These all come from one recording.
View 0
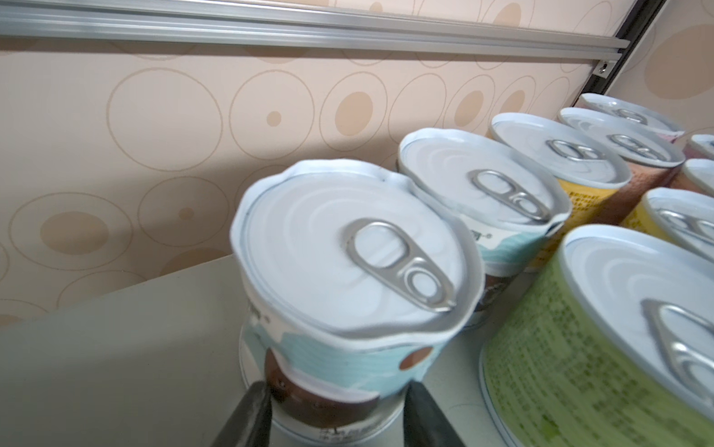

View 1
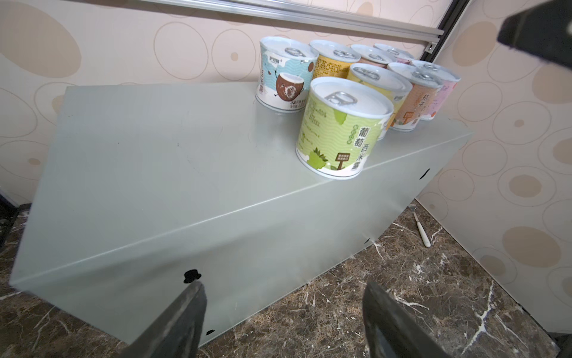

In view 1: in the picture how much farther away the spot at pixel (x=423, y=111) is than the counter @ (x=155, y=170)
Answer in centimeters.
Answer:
about 11 centimeters
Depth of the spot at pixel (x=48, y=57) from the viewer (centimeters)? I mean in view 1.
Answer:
about 35 centimeters
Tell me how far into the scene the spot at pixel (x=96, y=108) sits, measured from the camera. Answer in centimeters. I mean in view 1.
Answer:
about 20 centimeters
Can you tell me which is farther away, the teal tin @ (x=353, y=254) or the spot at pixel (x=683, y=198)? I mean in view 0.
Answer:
the spot at pixel (x=683, y=198)
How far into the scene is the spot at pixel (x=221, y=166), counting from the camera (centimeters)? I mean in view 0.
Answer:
about 35 centimeters
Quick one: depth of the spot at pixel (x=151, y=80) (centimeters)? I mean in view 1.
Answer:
about 44 centimeters
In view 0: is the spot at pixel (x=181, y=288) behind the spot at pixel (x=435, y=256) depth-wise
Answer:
yes
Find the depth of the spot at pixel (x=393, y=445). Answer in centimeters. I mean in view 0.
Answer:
about 11 centimeters
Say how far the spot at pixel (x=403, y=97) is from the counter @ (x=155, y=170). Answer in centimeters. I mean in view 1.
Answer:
about 26 centimeters
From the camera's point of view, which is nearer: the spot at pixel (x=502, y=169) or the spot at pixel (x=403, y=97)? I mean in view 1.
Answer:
the spot at pixel (x=403, y=97)
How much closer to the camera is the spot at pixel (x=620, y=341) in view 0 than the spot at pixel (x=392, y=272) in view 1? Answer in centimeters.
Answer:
44 centimeters
